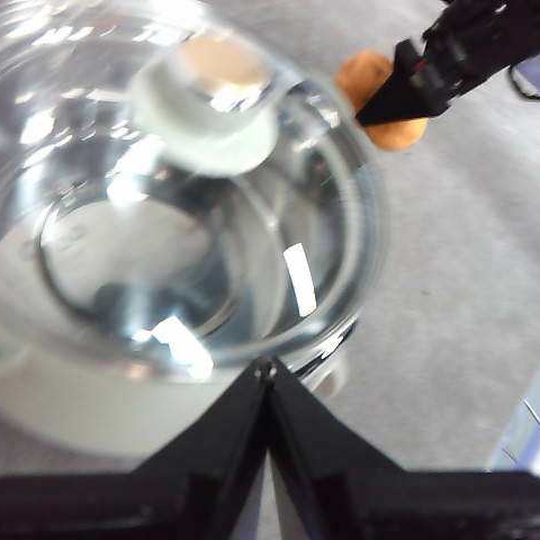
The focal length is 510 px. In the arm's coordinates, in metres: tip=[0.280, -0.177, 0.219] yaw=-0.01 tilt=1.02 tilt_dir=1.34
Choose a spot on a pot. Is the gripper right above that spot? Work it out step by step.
Pot: pixel (66, 406)
Going straight down, the gripper lands at: (140, 520)
Offset right in the picture: about -0.050 m
Offset up in the picture: about 0.029 m
Picture right, in the arm's axes = (cos(yaw), sin(yaw)) = (cos(-0.01), sin(-0.01)) = (1.000, -0.010)
Picture up, in the arm's axes = (-sin(yaw), cos(yaw)) = (0.010, 1.000)
Move = offset right * picture right + offset up * picture up = -0.050 * (1.000, -0.010) + 0.029 * (0.010, 1.000) = (-0.050, 0.030) m
New position = tip + move = (0.280, -0.177) + (-0.050, 0.030) = (0.230, -0.147) m
Distance to move = sqrt((-0.050)^2 + 0.030^2) = 0.058 m
Lined up (within 0.02 m)? 0.058 >= 0.02, so no
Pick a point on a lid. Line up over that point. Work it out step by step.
Lid: pixel (145, 203)
Going straight down, the gripper lands at: (140, 520)
Offset right in the picture: about -0.032 m
Offset up in the picture: about 0.205 m
Picture right, in the arm's axes = (cos(yaw), sin(yaw)) = (cos(-0.01), sin(-0.01)) = (1.000, -0.010)
Picture up, in the arm's axes = (-sin(yaw), cos(yaw)) = (0.010, 1.000)
Move = offset right * picture right + offset up * picture up = -0.032 * (1.000, -0.010) + 0.205 * (0.010, 1.000) = (-0.030, 0.205) m
New position = tip + move = (0.280, -0.177) + (-0.030, 0.205) = (0.250, 0.028) m
Distance to move = sqrt((-0.030)^2 + 0.205^2) = 0.207 m
Lined up before moving (within 0.02 m)? 0.207 >= 0.02, so no
